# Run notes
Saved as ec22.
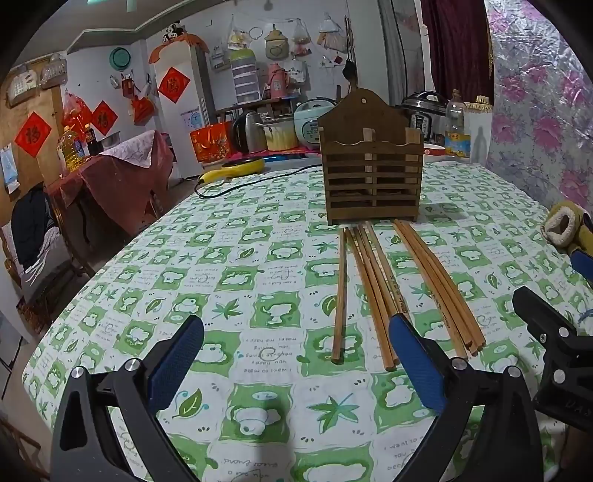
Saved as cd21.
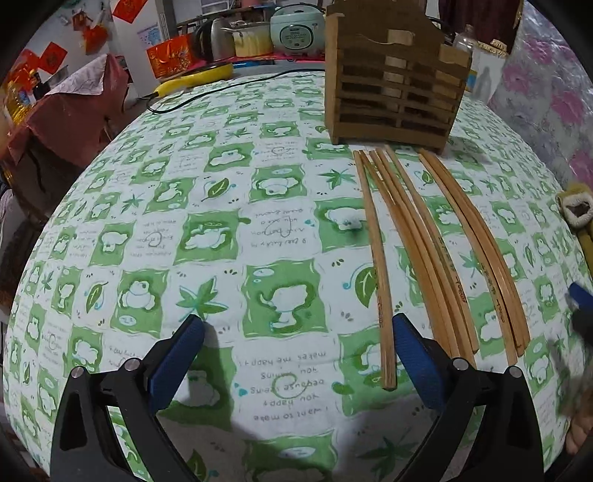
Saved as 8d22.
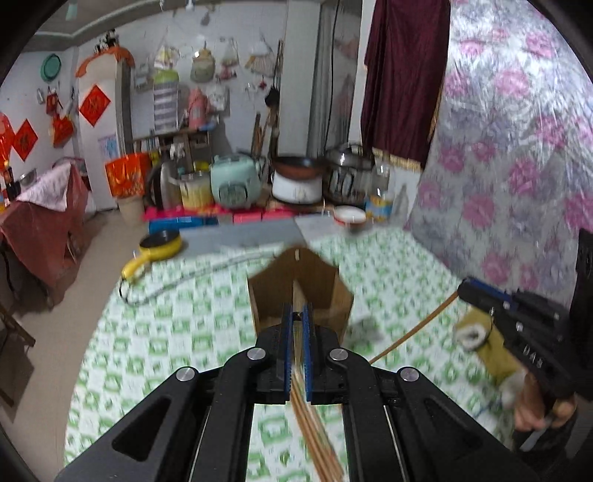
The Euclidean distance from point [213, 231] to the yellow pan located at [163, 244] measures 21.2cm.
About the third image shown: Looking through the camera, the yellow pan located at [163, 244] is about 62.0cm away.
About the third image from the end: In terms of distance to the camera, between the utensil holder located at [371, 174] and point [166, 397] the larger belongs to the utensil holder located at [371, 174].
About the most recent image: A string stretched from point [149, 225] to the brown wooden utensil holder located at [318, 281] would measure 90.1cm.
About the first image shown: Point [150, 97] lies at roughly 188.4cm from the camera.
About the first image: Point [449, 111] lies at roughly 59.2cm from the camera.
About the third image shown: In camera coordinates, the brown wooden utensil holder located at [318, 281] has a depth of 35.8cm.
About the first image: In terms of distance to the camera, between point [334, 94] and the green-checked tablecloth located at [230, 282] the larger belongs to point [334, 94].
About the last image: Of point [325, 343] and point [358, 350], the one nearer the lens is point [325, 343].
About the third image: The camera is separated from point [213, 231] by 79.4cm.
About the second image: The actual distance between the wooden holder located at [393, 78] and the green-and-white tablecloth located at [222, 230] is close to 20.3cm.
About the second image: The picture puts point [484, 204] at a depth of 16.9cm.
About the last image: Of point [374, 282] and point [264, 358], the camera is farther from point [374, 282].
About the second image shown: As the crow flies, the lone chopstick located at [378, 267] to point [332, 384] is 7.2cm.
